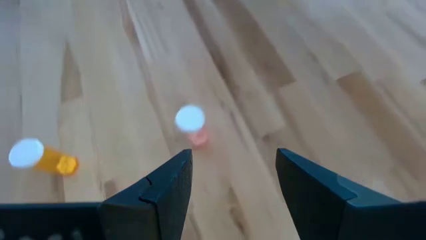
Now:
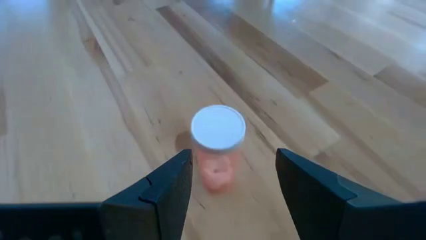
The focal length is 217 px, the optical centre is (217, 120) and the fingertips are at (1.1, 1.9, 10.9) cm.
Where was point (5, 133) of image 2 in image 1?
[81, 96]
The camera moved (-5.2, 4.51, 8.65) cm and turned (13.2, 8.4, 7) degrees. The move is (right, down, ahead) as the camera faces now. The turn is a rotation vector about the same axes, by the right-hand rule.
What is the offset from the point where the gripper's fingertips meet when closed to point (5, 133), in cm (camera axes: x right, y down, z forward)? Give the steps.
In image 1: (81, 96)
Lens distortion: small
Corrected for the turn = (81, 96) rotated by (-13.2, -8.4, -7) degrees = (31, 167)
Parallax in y = 167 − 133 = 34 px
Pixels from centre = 167 − 120 = 47 px
Depth = (focal length × move down − pixels from centre × move ahead) ÷ parallax = (217 × 4.51 − 47 × 8.65) ÷ 34 = (978.67 − 406.55) ÷ 34 = 572.12 ÷ 34 = 16.8 cm
Right of the camera ≈ -16.7 cm
Down from the camera ≈ 1.0 cm
From the fingertips = (right, down, depth) − fingertips = (-16.7, 1.0, 16.8) − (1.1, 1.9, 10.9) = (-17.8, -0.9, 5.9) cm
Between the fingers? no
